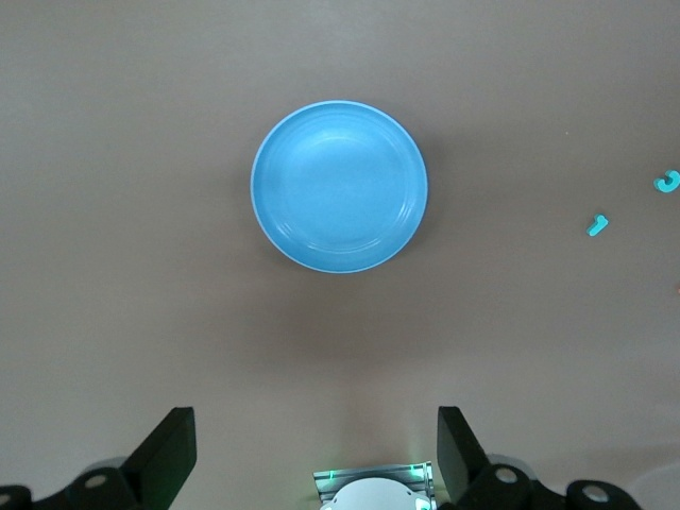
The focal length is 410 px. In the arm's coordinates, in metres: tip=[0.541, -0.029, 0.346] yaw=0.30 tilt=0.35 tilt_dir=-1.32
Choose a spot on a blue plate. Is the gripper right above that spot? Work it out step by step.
Blue plate: pixel (338, 181)
Going straight down, the gripper lands at: (339, 185)
Gap right in the image ~ -0.001 m
Gap up in the image ~ 0.006 m
Image right, in the arm's axes = (cos(yaw), sin(yaw)) = (cos(0.30), sin(0.30)) = (0.955, 0.296)
Image up, in the arm's axes = (-sin(yaw), cos(yaw)) = (-0.296, 0.955)
Move = gap right * image right + gap up * image up = -0.001 * (0.955, 0.296) + 0.006 * (-0.296, 0.955) = (-0.003, 0.005) m
New position = tip + move = (0.541, -0.029) + (-0.003, 0.005) = (0.538, -0.024) m
Distance to move = sqrt((-0.003)**2 + 0.005**2) = 0.006 m
Lined up (within 0.02 m)? 0.006 < 0.02, so yes
